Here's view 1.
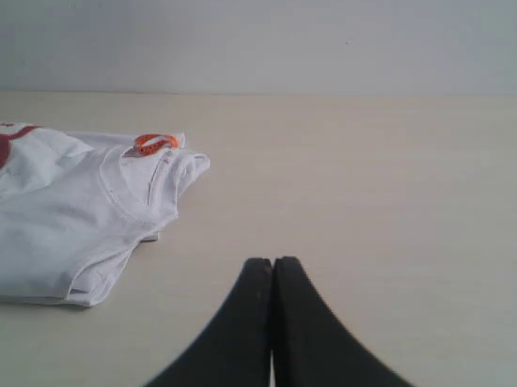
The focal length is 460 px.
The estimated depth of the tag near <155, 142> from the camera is 0.476 metres.
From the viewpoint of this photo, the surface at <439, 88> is 0.671 metres away.
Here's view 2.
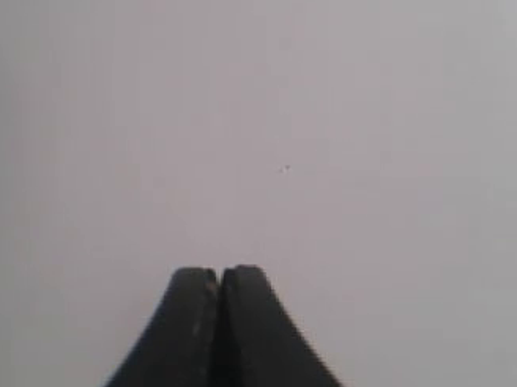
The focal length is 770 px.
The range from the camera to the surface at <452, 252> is 0.583 metres.
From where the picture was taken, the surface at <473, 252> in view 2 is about 0.581 metres away.
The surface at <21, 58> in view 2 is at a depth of 0.630 metres.
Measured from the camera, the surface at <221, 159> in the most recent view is 0.613 metres away.
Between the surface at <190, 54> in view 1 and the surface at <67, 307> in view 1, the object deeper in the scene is the surface at <190, 54> in view 1.
